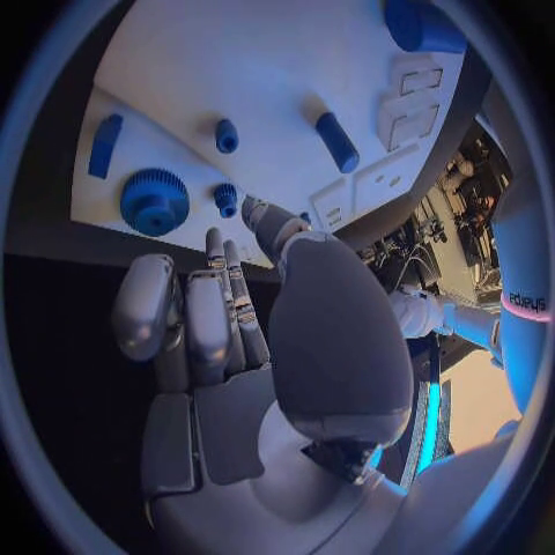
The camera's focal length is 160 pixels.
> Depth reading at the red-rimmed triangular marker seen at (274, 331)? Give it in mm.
no red-rimmed triangular marker visible
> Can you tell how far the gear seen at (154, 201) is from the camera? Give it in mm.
~93 millimeters
